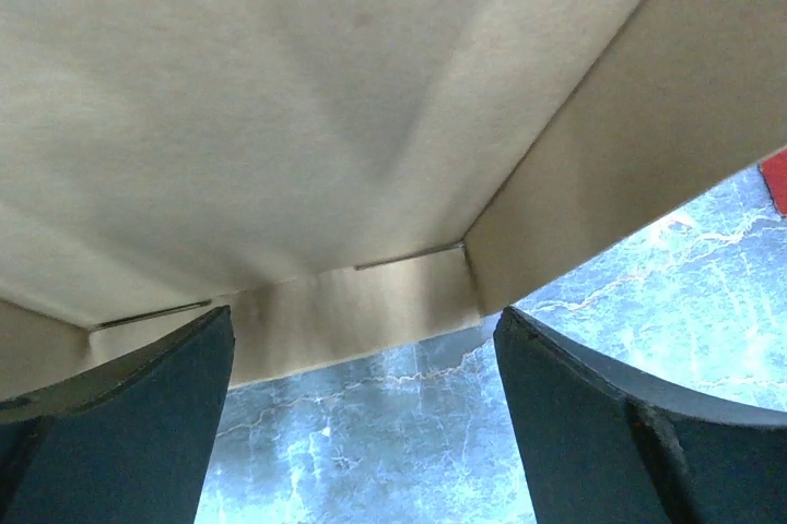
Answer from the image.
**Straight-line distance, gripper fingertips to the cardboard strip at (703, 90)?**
10.4 centimeters in a straight line.

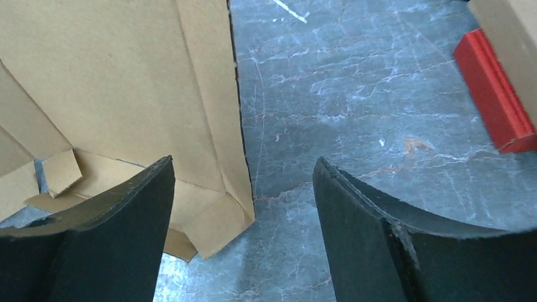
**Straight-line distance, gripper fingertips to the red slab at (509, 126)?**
16.8 centimeters in a straight line.

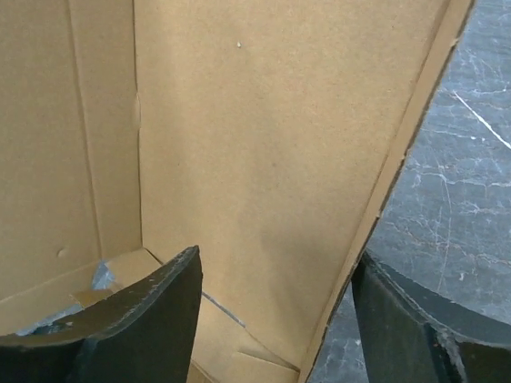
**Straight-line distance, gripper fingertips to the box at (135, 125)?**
10.5 centimeters in a straight line.

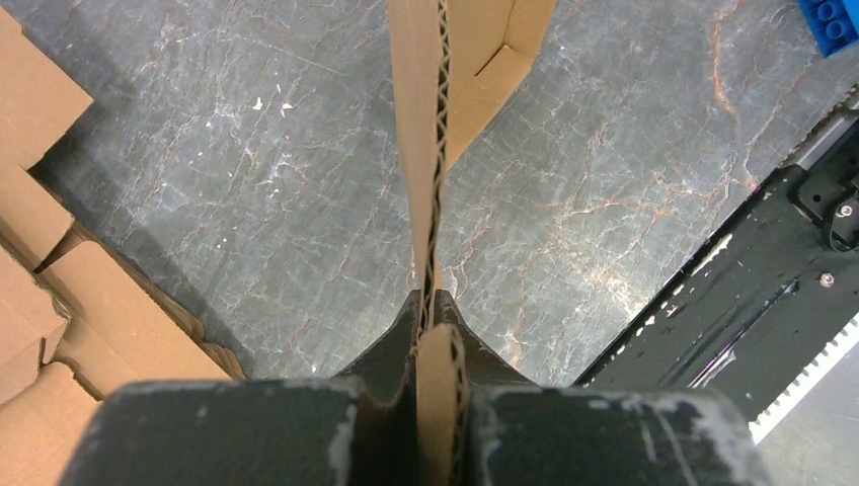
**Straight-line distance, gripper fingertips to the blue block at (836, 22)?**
40.6 centimeters in a straight line.

